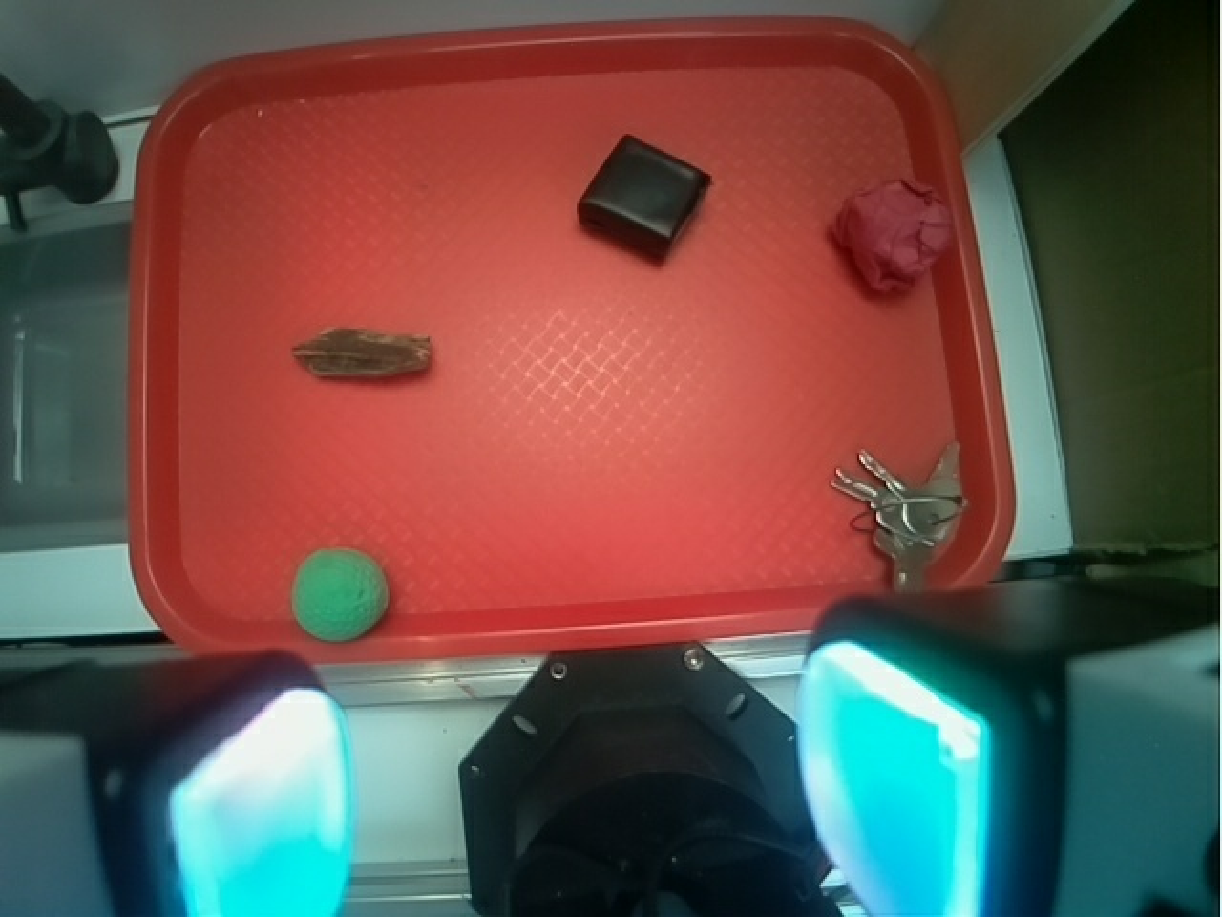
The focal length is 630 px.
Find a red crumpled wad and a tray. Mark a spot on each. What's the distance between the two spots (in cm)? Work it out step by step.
Red crumpled wad: at (890, 234), depth ≈ 28.4 cm
Tray: at (554, 50), depth ≈ 30.9 cm
Difference across the image ≈ 18.7 cm
Depth difference = 30.9 − 28.4 = 2.5 cm
Distance = √(difference across the image² + depth difference²) = √(18.7² + 2.5²) = 18.9 cm
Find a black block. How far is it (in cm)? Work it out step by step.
Location: (642, 193)
Edge pixels: (596, 175), (689, 221)
Apparent size = √((689 − 596)² + (221 − 175)²) = 104 px
Real size ≈ 4.8 cm
Distance from the camera = focal length × real size ÷ apparent size = 630 × 4.8 ÷ 104 = 29.1 cm
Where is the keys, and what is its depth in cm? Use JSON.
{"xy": [904, 503], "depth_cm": 29.1}
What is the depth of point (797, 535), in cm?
29.8
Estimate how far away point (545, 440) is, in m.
0.300
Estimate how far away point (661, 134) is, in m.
0.315
